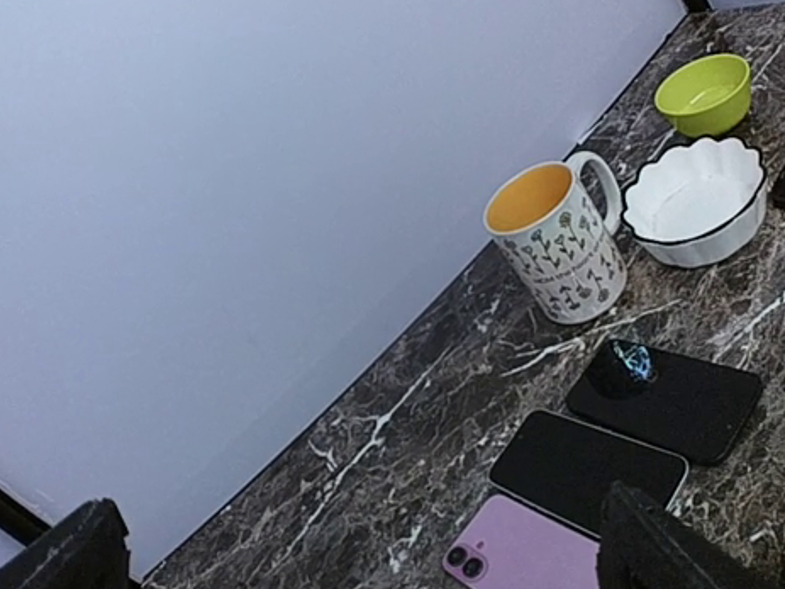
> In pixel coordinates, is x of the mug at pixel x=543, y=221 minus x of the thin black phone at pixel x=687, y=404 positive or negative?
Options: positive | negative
negative
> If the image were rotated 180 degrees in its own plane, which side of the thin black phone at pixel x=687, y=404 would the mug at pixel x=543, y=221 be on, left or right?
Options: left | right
right
